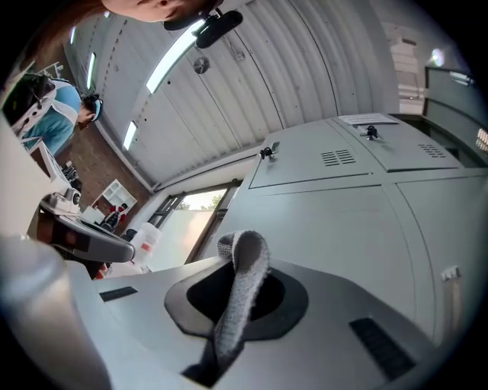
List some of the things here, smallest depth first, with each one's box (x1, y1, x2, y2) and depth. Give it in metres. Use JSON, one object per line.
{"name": "gray metal cabinet", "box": [251, 120, 371, 188], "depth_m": 0.270}
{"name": "white plastic container", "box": [130, 222, 161, 267], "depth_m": 0.930}
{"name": "window", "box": [148, 181, 240, 272], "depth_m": 1.811}

